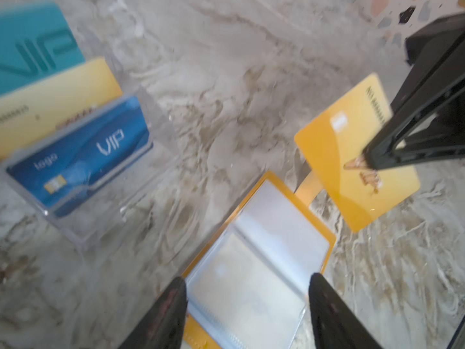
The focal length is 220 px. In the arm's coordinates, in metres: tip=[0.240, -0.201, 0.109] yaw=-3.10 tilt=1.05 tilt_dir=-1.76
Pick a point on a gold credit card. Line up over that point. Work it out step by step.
Gold credit card: pixel (4, 125)
Where the gripper would land: (201, 298)
Error right in the image ~ -0.134 m
Error up in the image ~ 0.083 m
Image right, in the arm's axes = (cos(yaw), sin(yaw)) = (cos(-3.10), sin(-3.10)) = (-0.999, -0.042)
Image up, in the arm's axes = (-sin(yaw), cos(yaw)) = (0.042, -0.999)
Move = error right * image right + error up * image up = -0.134 * (-0.999, -0.042) + 0.083 * (0.042, -0.999) = (0.137, -0.077) m
Goal = tip + move = (0.240, -0.201) + (0.137, -0.077) = (0.377, -0.278) m
Length of the move = sqrt(0.137**2 + (-0.077)**2) = 0.157 m
Already lined up (within 0.02 m)? 0.157 >= 0.02, so no
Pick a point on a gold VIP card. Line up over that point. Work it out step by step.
Gold VIP card: pixel (364, 190)
Where the gripper would land: (201, 298)
Error right in the image ~ 0.079 m
Error up in the image ~ 0.053 m
Image right, in the arm's axes = (cos(yaw), sin(yaw)) = (cos(-3.10), sin(-3.10)) = (-0.999, -0.042)
Image up, in the arm's axes = (-sin(yaw), cos(yaw)) = (0.042, -0.999)
Move = error right * image right + error up * image up = 0.079 * (-0.999, -0.042) + 0.053 * (0.042, -0.999) = (-0.077, -0.056) m
Goal = tip + move = (0.240, -0.201) + (-0.077, -0.056) = (0.163, -0.257) m
Length of the move = sqrt((-0.077)**2 + (-0.056)**2) = 0.095 m
Already lined up (within 0.02 m)? 0.095 >= 0.02, so no
